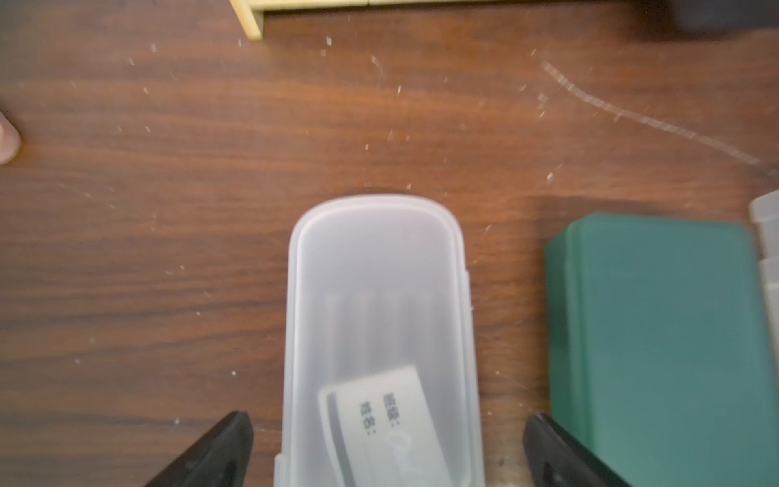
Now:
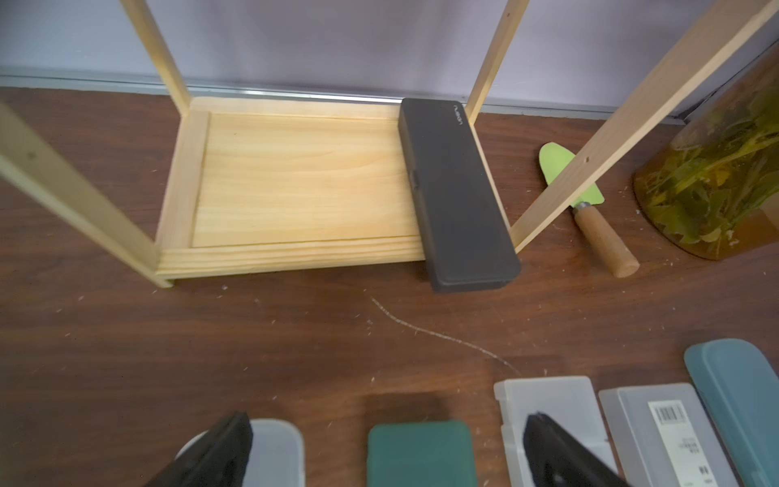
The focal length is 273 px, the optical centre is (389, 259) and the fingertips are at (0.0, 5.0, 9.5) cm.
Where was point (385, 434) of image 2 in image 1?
[603, 227]
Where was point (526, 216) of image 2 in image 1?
out of view
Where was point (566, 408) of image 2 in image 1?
out of view
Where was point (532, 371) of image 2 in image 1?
out of view
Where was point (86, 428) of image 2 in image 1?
[183, 198]
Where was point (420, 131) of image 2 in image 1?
out of view
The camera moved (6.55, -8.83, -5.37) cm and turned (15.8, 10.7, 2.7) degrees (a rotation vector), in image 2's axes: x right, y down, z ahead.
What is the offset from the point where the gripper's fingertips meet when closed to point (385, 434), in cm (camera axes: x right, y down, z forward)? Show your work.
Same point in image 1: (603, 227)
Lens distortion: small
Corrected for the turn = (603, 227) rotated by (-15.8, -10.7, -2.7) degrees = (531, 294)
Disparity in x = 531 - 385 = 146 px
Pixels from centre = 531 - 389 = 142 px
Depth = (focal length * move right - pixels from centre * move ahead) / disparity = (273 * 6.55 - 142 * (-5.37)) / 146 = (1788.15 - (-762.54)) / 146 = 2550.69 / 146 = 17.5 cm
Right of the camera ≈ -0.3 cm
Down from the camera ≈ 10.4 cm
Offset = (right, down, depth) - fingertips = (-0.3, 10.4, 17.5) - (0.0, 5.0, 9.5) = (-0.3, 5.4, 8.0) cm
Between the fingers? no
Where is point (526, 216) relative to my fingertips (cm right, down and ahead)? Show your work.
Same point in image 1: out of view, so can't triangulate
Estimated depth ≈ 24.7 cm
Right of the camera ≈ 12.3 cm
Down from the camera ≈ -3.7 cm
Offset = (right, down, depth) - fingertips = (12.3, -3.7, 24.7) - (0.0, 5.0, 9.5) = (12.3, -8.7, 15.2) cm
Between the fingers? no
